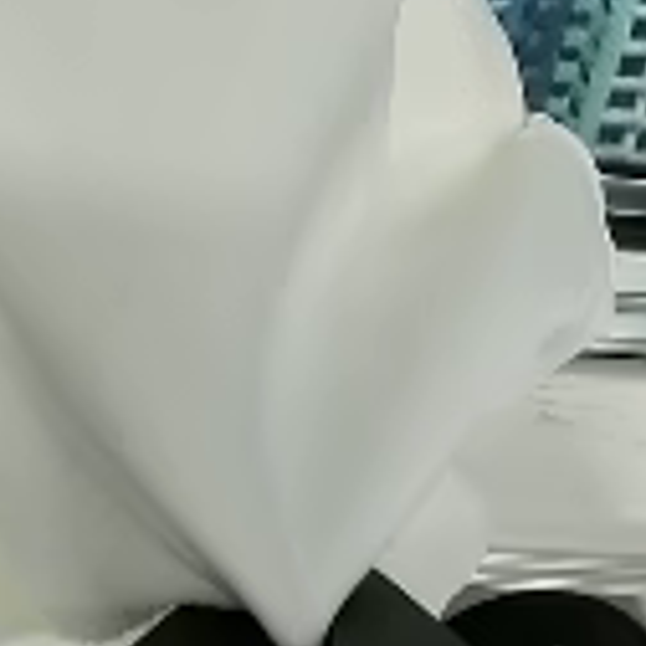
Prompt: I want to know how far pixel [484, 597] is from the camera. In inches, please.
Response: Estimated at 17.3 in.

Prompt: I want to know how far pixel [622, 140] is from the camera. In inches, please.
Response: 14.8 in from the camera.

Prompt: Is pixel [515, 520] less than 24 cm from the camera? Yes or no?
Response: no

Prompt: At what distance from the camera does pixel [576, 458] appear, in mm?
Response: Depth: 422 mm.

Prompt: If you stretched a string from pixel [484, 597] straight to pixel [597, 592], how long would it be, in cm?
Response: Looks like 4.3 cm.

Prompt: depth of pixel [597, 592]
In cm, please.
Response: 44.1 cm.

